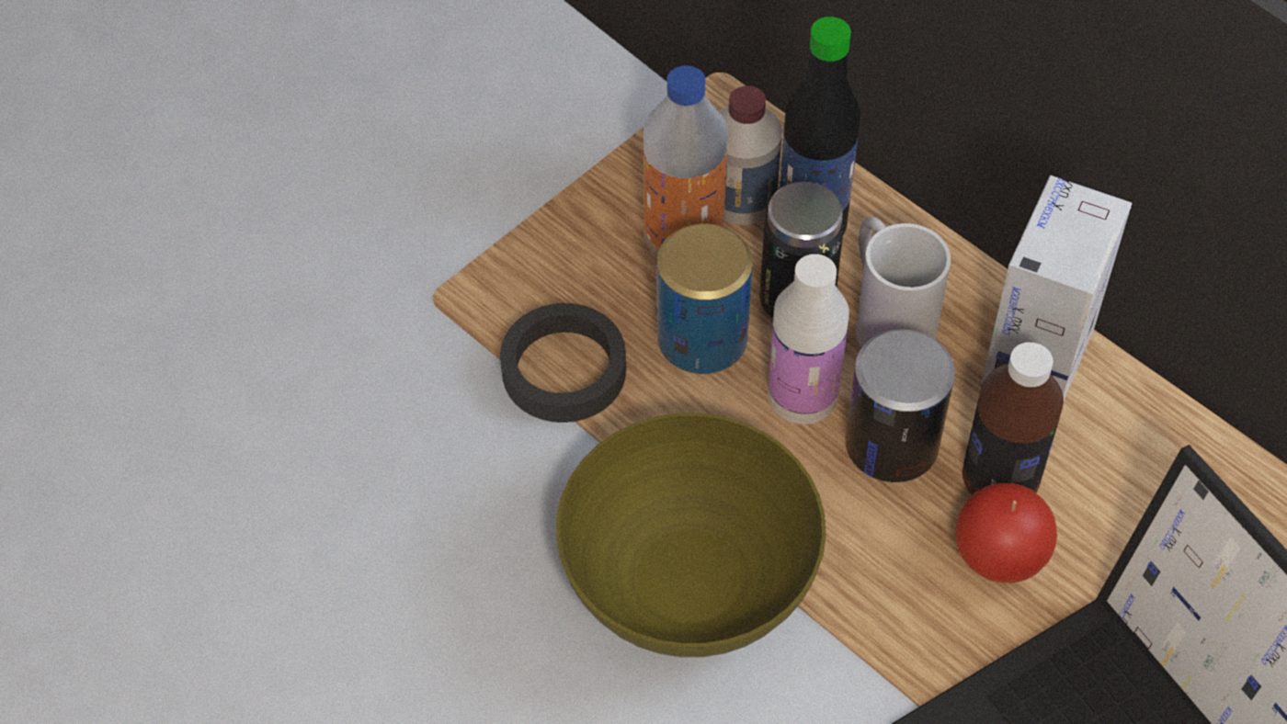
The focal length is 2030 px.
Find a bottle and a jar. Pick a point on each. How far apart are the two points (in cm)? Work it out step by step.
Bottle: at (823, 117), depth ≈ 159.0 cm
Jar: at (798, 235), depth ≈ 157.2 cm
Offset in the image plane ≈ 9.6 cm
Depth offset = 159.0 - 157.2 = 1.8 cm
Total distance = √(offset in the image plane² + depth offset²) = √(9.6² + 1.8²) = 9.8 cm
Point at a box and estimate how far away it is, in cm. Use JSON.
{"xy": [1059, 277], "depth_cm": 148.8}
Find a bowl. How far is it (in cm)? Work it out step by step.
Position in the image: (690, 534)
Opposite edges: (600, 441), (781, 622)
Size in pixels = √((781 - 600)² + (622 - 441)²) = 256 px
Real size ≈ 18.9 cm
Depth = focal length · real size / size in pixels = 2030 · 18.9 / 256 = 149.9 cm
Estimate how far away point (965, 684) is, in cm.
147.4
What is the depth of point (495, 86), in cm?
182.7
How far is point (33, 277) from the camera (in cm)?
170.7
